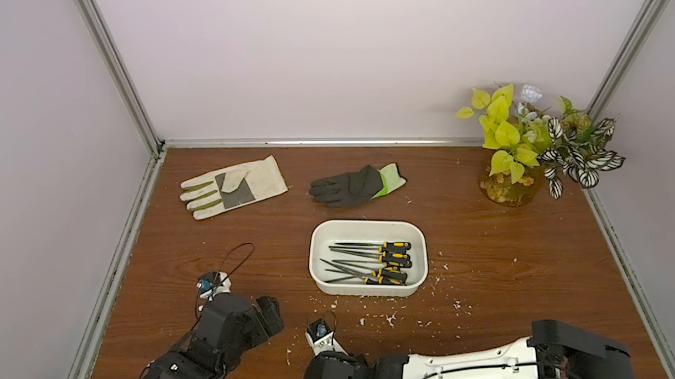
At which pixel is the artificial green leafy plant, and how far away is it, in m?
(514, 144), 0.941 m
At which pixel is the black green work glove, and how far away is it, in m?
(357, 187), 1.127 m
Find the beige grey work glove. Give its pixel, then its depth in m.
(207, 194), 1.125 m
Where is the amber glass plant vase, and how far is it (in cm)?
(498, 187), 109.7 cm
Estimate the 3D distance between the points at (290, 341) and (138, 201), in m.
0.597
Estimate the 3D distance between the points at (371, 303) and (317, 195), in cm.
30.7
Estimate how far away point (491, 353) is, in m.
0.506
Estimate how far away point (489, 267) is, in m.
0.999
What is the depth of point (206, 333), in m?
0.623
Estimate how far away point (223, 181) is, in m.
1.153
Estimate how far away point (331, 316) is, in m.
0.738
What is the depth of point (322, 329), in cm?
72.4
